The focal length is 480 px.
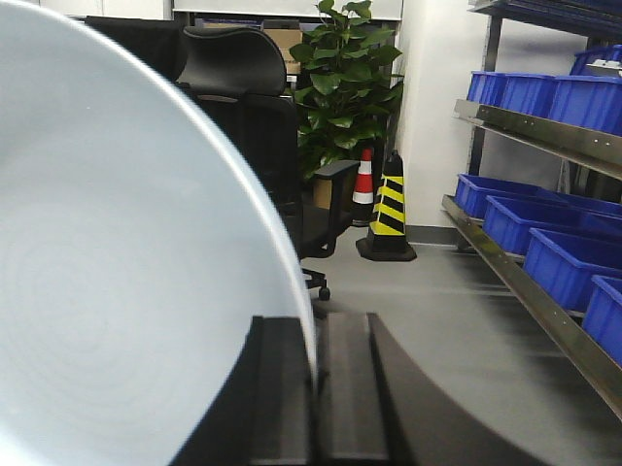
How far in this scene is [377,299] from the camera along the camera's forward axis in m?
2.239

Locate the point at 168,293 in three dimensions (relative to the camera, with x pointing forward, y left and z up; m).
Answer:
(0.137, 0.040, -0.022)

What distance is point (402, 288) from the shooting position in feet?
7.729

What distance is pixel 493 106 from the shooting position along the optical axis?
2186mm

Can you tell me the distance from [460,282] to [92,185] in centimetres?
247.5

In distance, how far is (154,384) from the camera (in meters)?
0.139

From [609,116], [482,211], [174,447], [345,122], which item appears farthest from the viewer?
[345,122]

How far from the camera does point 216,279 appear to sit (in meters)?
0.129

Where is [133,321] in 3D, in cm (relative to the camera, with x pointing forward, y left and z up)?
(14.1, 5.1, -3.1)

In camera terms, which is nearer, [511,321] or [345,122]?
[511,321]

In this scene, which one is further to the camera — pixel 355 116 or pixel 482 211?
pixel 355 116

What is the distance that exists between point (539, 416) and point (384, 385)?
1752 millimetres

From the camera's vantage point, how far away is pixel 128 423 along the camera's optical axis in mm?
141

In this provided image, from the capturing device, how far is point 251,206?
0.364ft

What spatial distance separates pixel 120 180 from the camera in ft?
0.442

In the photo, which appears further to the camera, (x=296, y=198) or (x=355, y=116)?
(x=355, y=116)

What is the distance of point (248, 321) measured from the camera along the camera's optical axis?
0.127 metres

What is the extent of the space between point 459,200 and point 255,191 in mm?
2637

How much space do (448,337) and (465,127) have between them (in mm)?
1274

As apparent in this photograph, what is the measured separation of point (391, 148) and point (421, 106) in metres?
0.431

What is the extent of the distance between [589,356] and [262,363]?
1.541m

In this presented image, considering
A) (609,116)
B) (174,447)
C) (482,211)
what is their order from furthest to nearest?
(482,211)
(609,116)
(174,447)

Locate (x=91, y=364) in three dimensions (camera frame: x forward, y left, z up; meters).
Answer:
(0.146, 0.065, -0.044)
